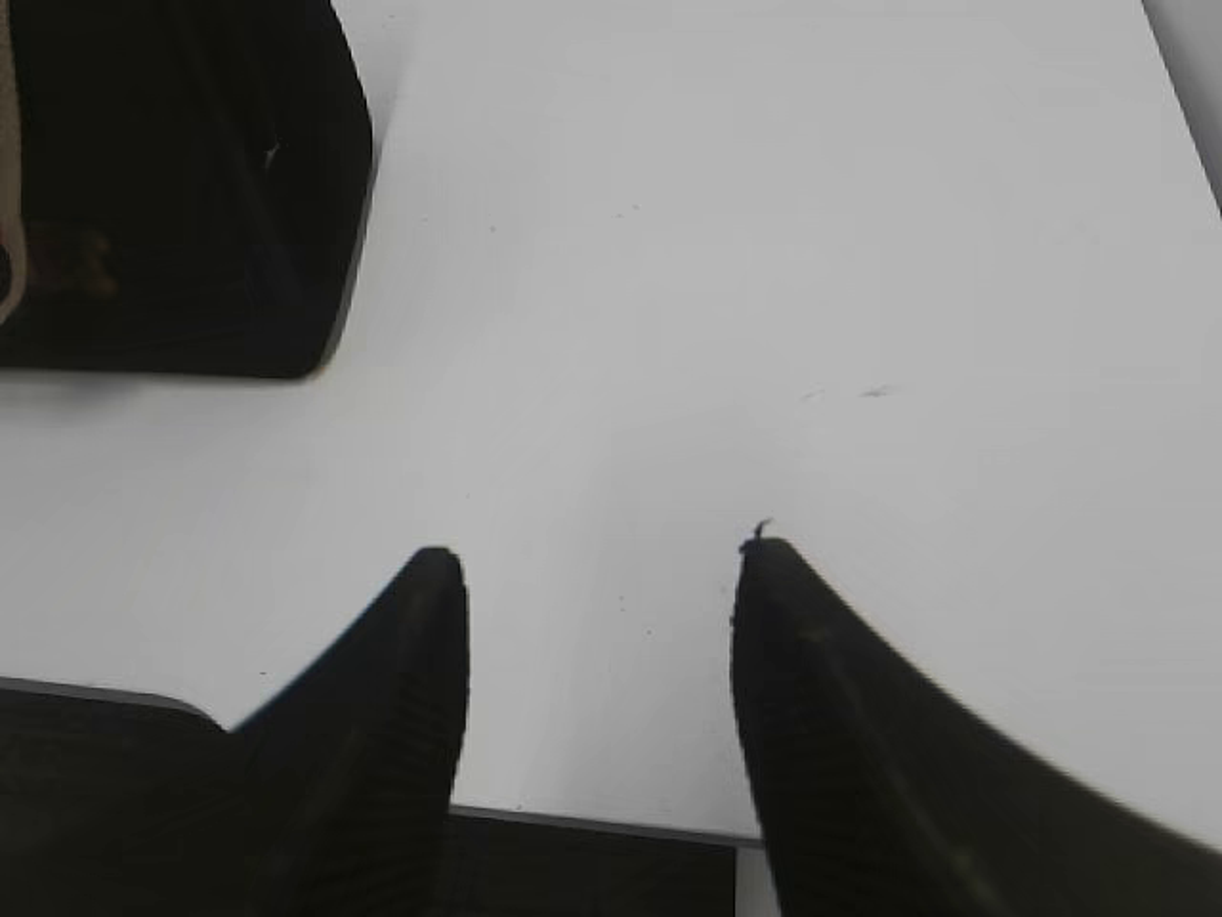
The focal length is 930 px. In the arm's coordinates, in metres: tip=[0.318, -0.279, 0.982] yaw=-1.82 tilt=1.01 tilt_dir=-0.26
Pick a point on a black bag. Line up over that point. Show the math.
Black bag: pixel (182, 191)
Going straight down, the gripper lands at: (586, 875)
Offset right in the picture: about -0.141 m
Offset up in the picture: about 0.204 m
Picture right, in the arm's axes = (cos(yaw), sin(yaw)) = (cos(-1.82), sin(-1.82)) = (-0.247, -0.969)
Picture up, in the arm's axes = (-sin(yaw), cos(yaw)) = (0.969, -0.247)
Move = offset right * picture right + offset up * picture up = -0.141 * (-0.247, -0.969) + 0.204 * (0.969, -0.247) = (0.233, 0.086) m
Target = tip + move = (0.318, -0.279) + (0.233, 0.086) = (0.551, -0.193) m
Length of the move = sqrt(0.233^2 + 0.086^2) = 0.248 m
Already lined up (within 0.02 m)? 0.248 >= 0.02, so no
